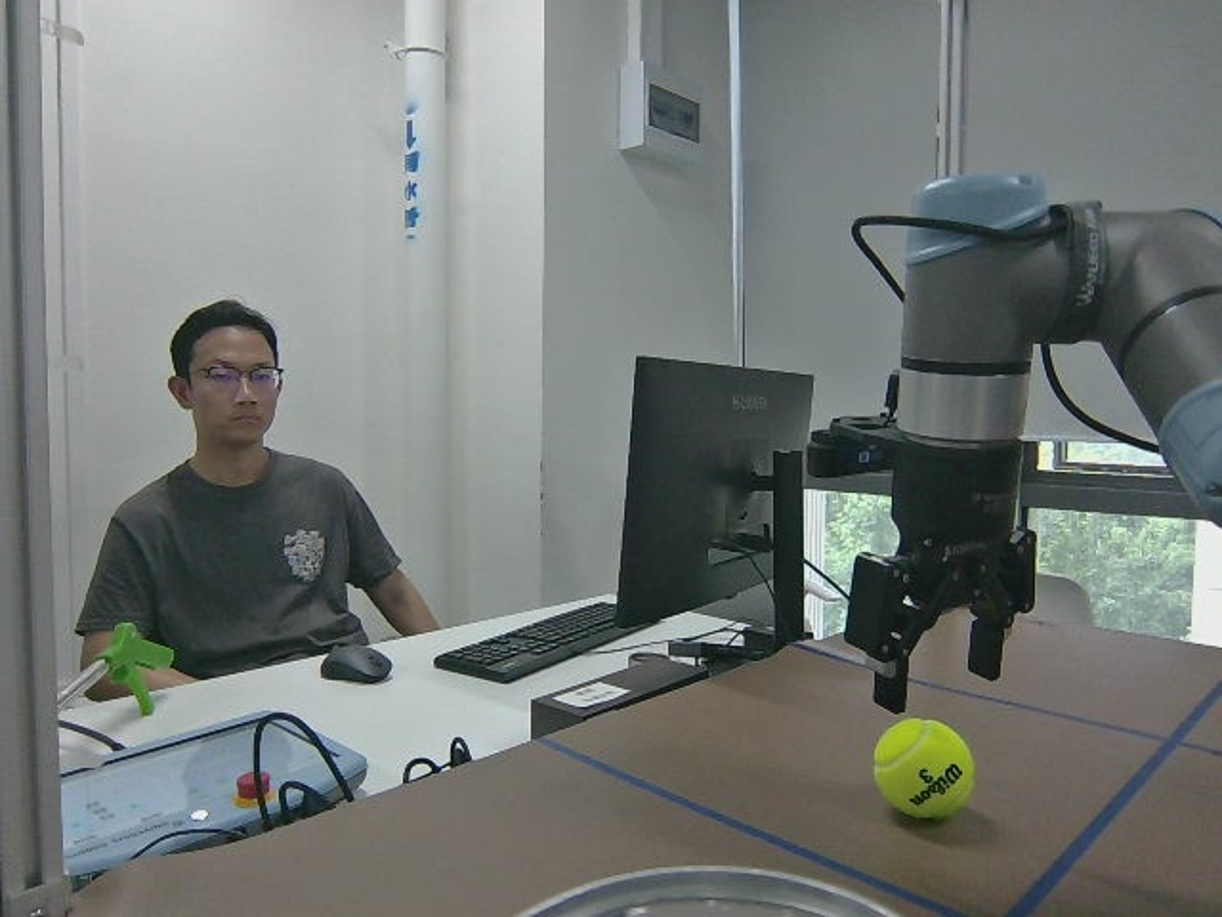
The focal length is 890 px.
1. If a sheet were pulled sideways across the picture so it covered the ball before the monitor, which side would it come from, right or left?
1. left 2. right
2
2. Which direction would be a mistaken instruction for sliding from the monitor over to the ball in this image, left or right?
1. left 2. right
1
3. For an observer way out past the monitor and the ball, facing the camera, which would be the background object, the monitor or the ball?
1. the monitor 2. the ball
2
4. If a portrait-mode effect kept the foreground crisp and blurred the background, which of the monitor or the ball would end up blurrier?
1. the ball 2. the monitor
2
5. Turn the image upside down: which of the ball or the monitor would now appear lower?
1. the ball 2. the monitor
2
6. Using top-left origin pixel coordinates, which of the monitor or the ball has the minimum vertical coordinate?
1. the ball 2. the monitor
2
